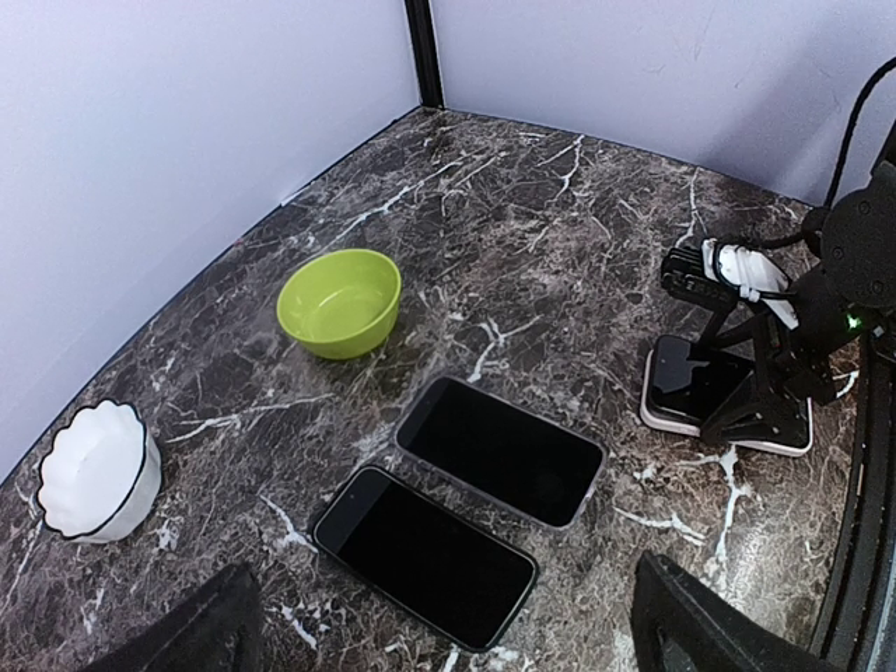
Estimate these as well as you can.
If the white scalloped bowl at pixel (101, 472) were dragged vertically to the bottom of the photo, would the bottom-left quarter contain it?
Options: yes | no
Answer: yes
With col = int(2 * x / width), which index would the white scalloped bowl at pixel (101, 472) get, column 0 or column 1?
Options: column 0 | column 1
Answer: column 0
